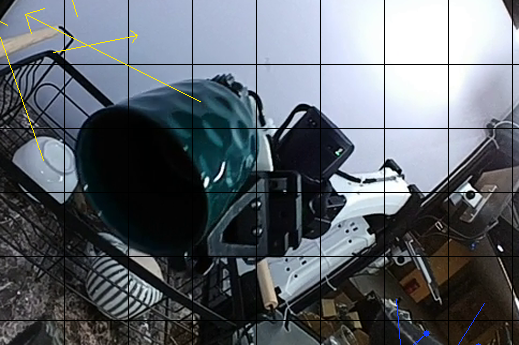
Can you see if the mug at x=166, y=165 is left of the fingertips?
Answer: yes
